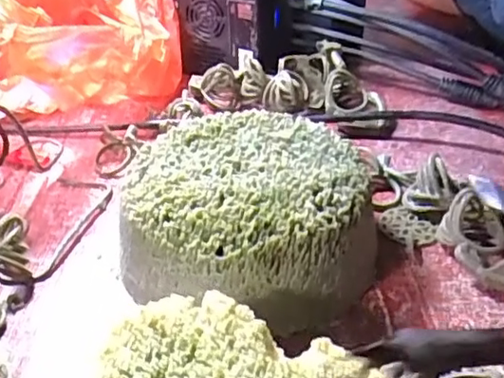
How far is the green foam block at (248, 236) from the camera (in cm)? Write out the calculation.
Edge pixels: (118, 223), (376, 223)
Physical span ≈ 11.0 cm
Apparent span = 376 − 118 = 258 px
Focal length ≈ 610 px
Distance from the camera = focal length × physical span ÷ apparent span = 610 × 11.0 ÷ 258 = 26.0 cm
